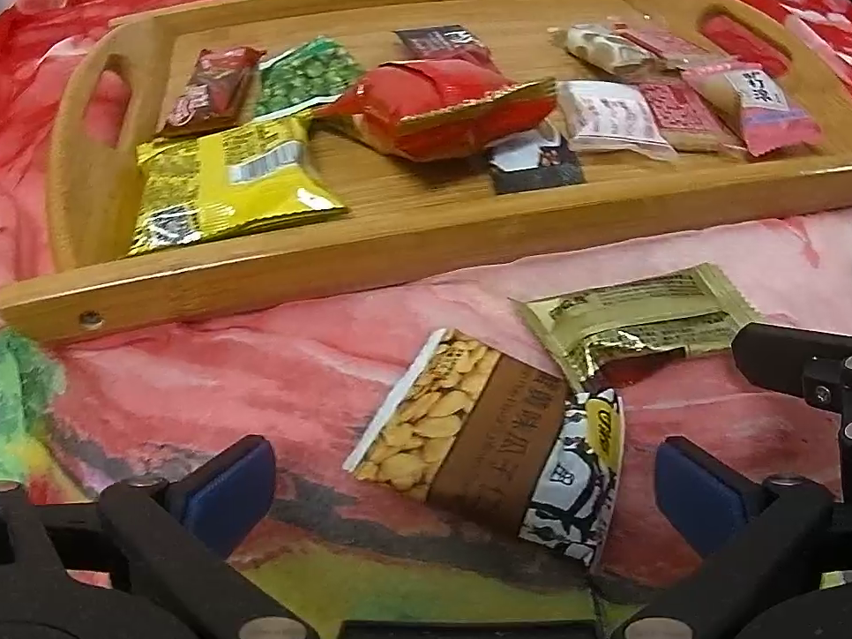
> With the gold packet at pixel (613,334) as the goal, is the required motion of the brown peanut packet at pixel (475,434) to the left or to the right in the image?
right
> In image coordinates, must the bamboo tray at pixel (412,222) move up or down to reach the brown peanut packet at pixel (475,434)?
down
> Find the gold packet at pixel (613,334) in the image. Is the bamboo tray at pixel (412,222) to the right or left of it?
left
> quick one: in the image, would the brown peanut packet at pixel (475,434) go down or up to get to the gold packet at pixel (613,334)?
up
